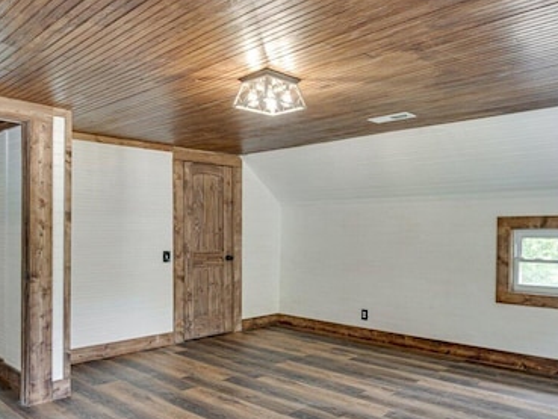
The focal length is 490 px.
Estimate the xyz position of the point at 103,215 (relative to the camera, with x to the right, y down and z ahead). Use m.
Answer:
(-1.80, 0.08, 5.54)

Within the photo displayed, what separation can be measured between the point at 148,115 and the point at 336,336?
3.45m

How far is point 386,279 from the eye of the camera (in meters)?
5.76

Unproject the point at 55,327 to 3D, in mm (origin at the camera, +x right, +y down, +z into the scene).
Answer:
(-1788, 974, 4281)

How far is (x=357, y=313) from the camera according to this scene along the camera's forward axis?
605 centimetres

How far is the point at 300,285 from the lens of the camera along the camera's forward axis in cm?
679

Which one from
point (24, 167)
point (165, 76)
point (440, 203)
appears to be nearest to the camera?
point (165, 76)

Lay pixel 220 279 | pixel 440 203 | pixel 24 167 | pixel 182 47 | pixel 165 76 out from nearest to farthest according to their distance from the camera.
pixel 182 47
pixel 165 76
pixel 24 167
pixel 440 203
pixel 220 279

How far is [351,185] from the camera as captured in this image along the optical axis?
5810 millimetres

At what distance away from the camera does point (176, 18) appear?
2516 millimetres

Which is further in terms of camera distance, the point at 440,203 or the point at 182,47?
the point at 440,203

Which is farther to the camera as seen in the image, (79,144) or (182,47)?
(79,144)

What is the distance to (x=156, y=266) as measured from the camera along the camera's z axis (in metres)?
5.87

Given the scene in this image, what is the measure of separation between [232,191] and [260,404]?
3287 millimetres

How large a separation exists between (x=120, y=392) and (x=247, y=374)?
1.08 m

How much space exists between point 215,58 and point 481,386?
337 centimetres

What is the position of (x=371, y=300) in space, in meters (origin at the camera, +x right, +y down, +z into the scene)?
(1.15, 1.12, 5.91)

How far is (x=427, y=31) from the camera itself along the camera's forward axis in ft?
8.02

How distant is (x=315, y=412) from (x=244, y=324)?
310cm

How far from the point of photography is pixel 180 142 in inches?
230

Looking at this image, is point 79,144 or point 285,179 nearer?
point 79,144

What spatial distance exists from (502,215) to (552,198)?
522 millimetres

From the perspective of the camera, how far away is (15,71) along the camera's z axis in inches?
139
